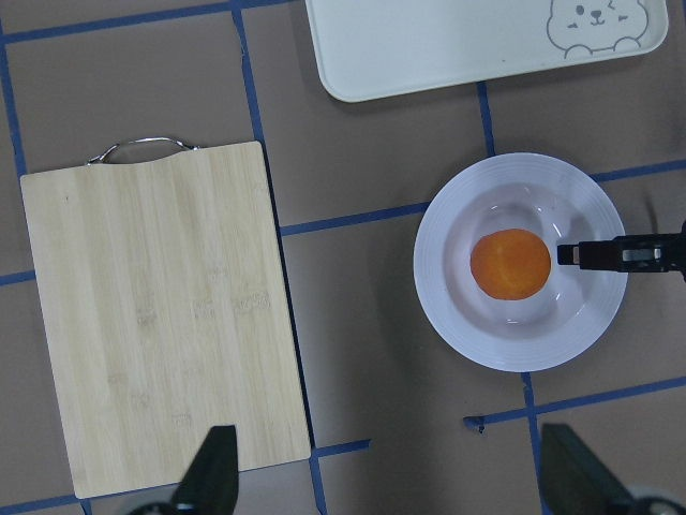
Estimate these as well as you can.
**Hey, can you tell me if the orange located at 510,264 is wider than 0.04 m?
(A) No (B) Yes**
(B) Yes

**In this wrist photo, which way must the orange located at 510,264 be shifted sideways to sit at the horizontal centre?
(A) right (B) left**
(B) left

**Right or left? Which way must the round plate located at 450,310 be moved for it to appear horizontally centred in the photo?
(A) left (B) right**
(A) left

